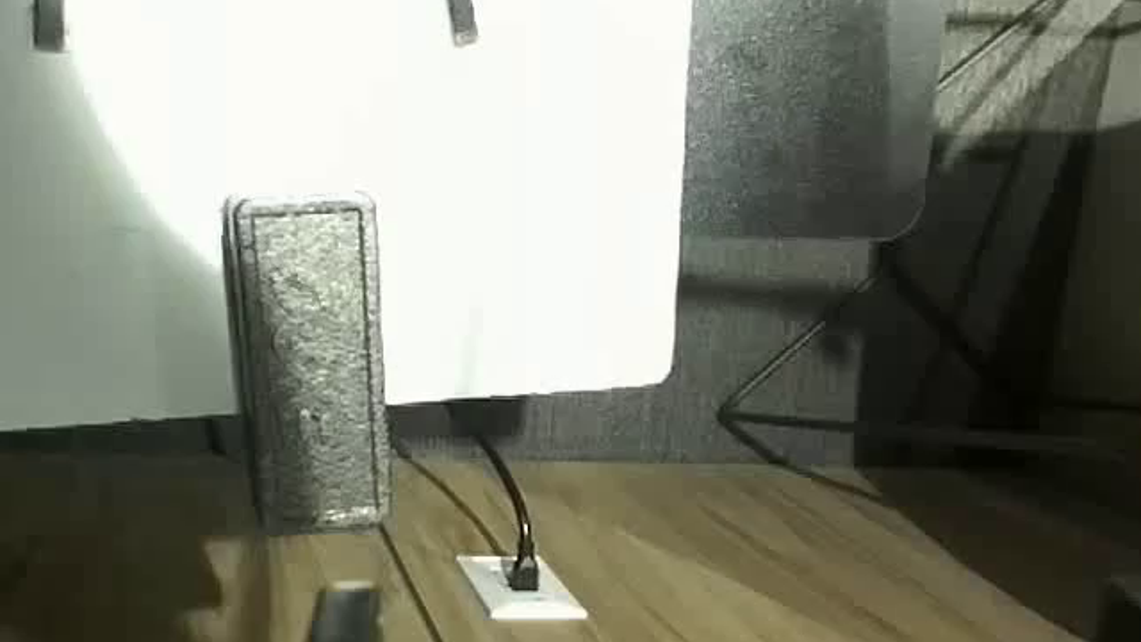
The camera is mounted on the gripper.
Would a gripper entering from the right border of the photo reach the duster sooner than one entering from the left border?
no
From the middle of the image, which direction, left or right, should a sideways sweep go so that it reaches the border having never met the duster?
right
